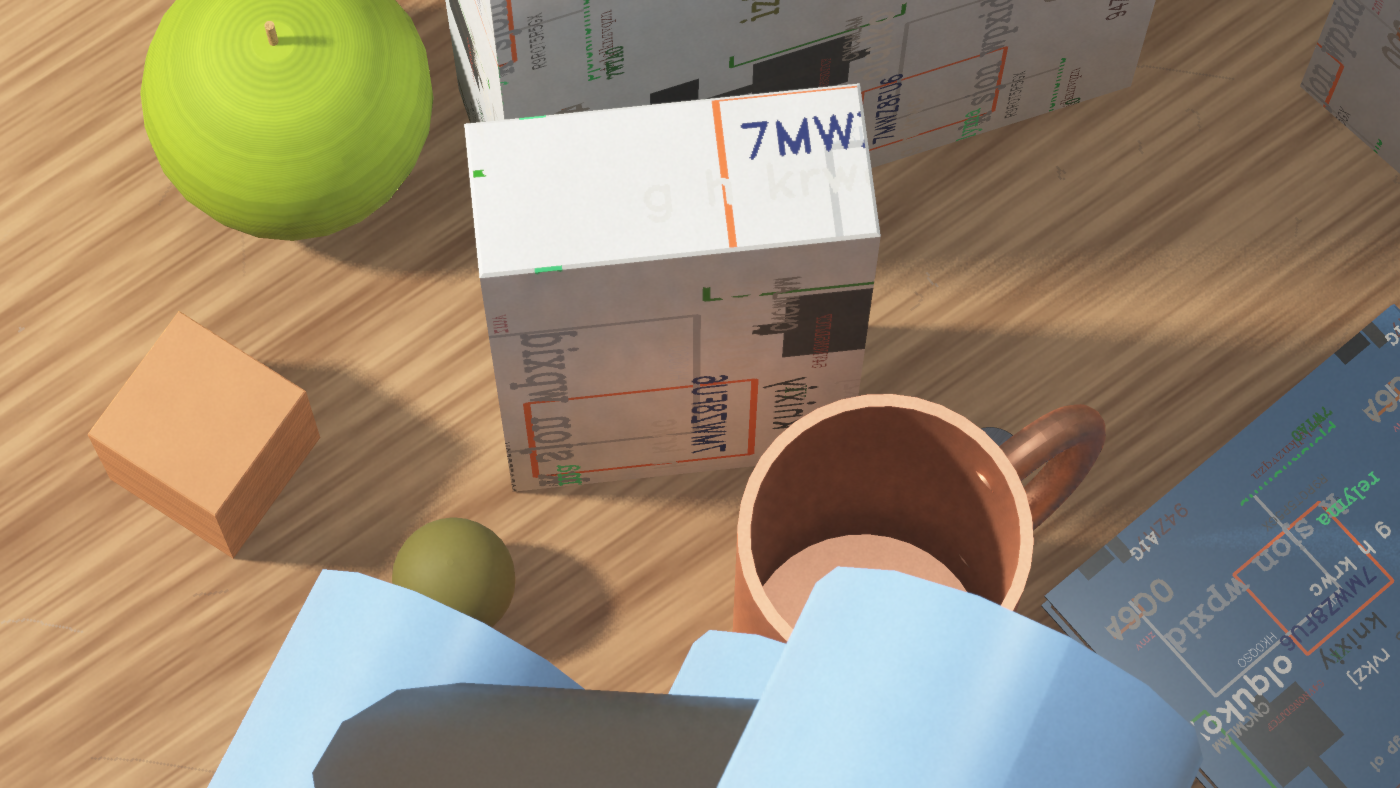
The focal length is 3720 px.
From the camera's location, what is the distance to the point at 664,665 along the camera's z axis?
975mm

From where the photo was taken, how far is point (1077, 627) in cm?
96.7

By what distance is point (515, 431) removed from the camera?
94.0cm

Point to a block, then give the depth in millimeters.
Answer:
[205, 434], 952 millimeters

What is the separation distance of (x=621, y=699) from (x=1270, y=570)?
0.296 m

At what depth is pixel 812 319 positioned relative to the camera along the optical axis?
883 millimetres

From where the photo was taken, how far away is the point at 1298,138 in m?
1.022

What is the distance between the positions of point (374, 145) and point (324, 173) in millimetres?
15

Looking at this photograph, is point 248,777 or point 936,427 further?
point 936,427

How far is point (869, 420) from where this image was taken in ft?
2.914

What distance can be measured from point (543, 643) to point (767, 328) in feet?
0.440

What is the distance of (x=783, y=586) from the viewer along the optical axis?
3.206 ft

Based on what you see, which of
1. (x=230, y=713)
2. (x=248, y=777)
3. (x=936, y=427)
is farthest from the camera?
(x=230, y=713)

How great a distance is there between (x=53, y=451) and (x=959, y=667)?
434mm

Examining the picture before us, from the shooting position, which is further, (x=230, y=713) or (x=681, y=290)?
(x=230, y=713)

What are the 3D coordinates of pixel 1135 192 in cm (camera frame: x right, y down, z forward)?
(11.9, -5.5, 101.7)

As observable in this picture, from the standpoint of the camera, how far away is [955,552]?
961mm

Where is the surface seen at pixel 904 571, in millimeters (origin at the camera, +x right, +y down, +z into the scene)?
(54, 47, 979)

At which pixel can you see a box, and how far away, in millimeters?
[672,278], 846 millimeters
